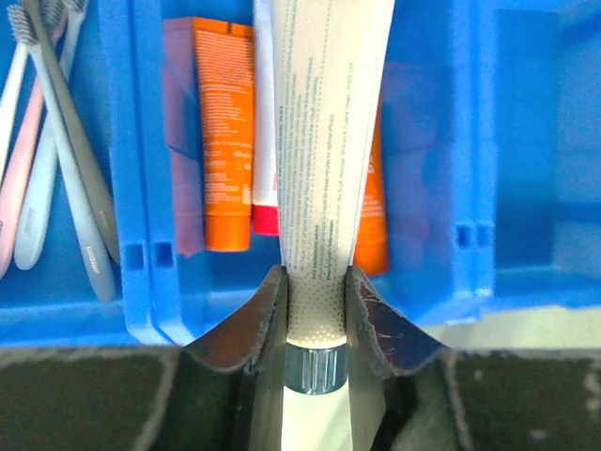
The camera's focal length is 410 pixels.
the blue bin at pixel x=582, y=141 camera distance = 28.8 centimetres
the white toothpaste at pixel x=329, y=141 camera distance = 11.0 centimetres
the spot at x=64, y=97 camera distance = 25.2 centimetres
the spot at x=453, y=92 camera distance = 19.0 centimetres
the spot at x=231, y=95 camera distance = 26.1 centimetres
